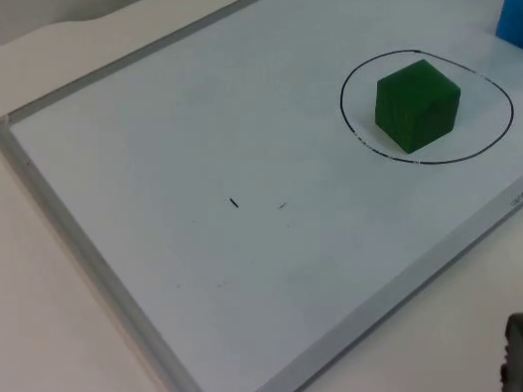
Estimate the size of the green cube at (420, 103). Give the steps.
Physical size ≈ 7.6 cm
Opposite edges: (377, 125), (457, 85)
Apparent size = √((457 - 377)² + (125 - 85)²) = 89 px
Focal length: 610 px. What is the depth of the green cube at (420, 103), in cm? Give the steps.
Distance from the camera = focal length × physical size / apparent size = 610 × 7.6 / 89 = 52.1 cm
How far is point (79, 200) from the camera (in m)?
0.516
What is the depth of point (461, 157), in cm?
52.0
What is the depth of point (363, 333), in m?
0.420
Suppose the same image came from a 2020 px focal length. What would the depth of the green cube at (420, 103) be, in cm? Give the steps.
Distance from the camera = focal length × physical size / apparent size = 2020 × 7.6 / 89 = 172.5 cm
